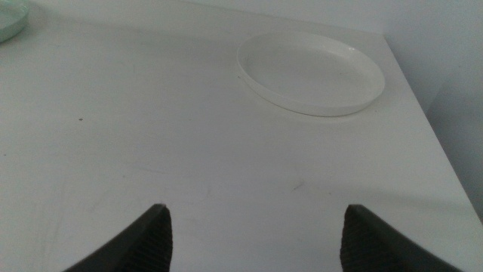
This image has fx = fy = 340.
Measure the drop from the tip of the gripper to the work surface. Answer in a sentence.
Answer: The tool tip's height over the work surface is 0.109 m.
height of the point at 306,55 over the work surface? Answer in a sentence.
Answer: Measured up from the work surface, the point at 306,55 is at 0.000 m.
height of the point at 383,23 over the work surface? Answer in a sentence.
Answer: The point at 383,23 is 0.019 m above the work surface.
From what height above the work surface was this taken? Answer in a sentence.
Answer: The camera is 0.208 m above the work surface.
